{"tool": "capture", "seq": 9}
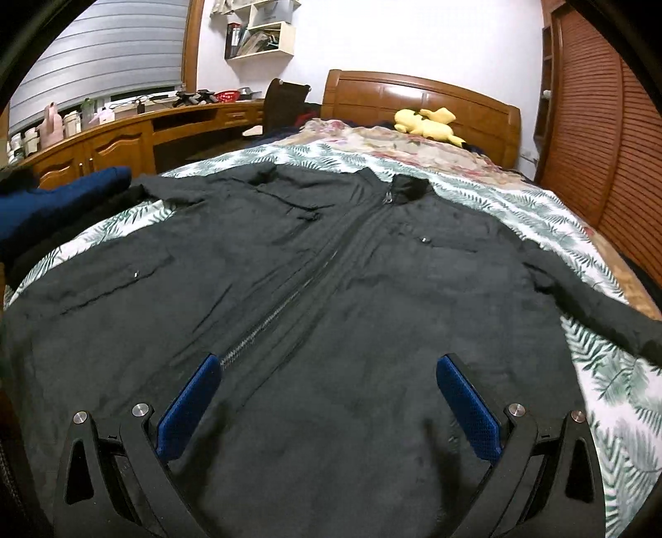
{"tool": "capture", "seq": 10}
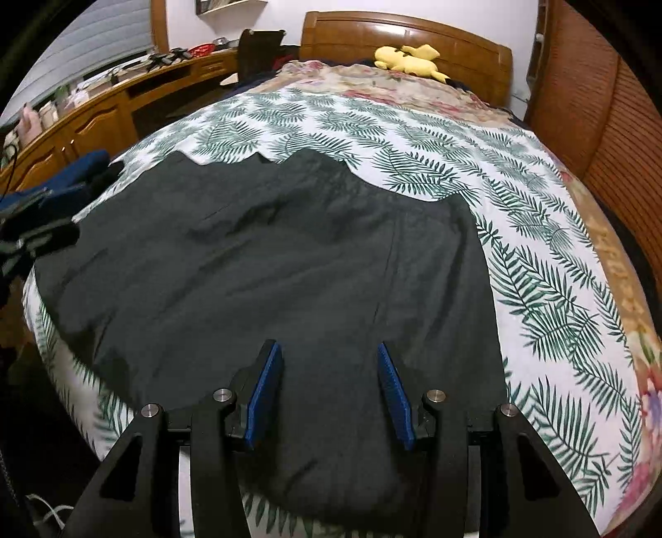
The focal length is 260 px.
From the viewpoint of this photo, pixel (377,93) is 0.928 metres away.
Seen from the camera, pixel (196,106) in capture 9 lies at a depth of 1.034 metres.
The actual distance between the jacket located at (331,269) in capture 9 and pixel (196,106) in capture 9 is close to 1.408 metres.
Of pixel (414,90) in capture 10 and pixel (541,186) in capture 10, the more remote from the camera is pixel (414,90) in capture 10.
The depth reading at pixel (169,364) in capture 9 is 0.157 metres.
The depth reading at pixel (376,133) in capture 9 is 1.266 metres.
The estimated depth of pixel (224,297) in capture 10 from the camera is 0.169 metres.
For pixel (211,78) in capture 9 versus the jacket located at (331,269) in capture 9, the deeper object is pixel (211,78) in capture 9.
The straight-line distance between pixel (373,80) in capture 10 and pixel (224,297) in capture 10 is 1.384 metres.
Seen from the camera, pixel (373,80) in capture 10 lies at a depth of 1.026 metres.
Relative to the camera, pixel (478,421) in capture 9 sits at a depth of 0.072 metres.
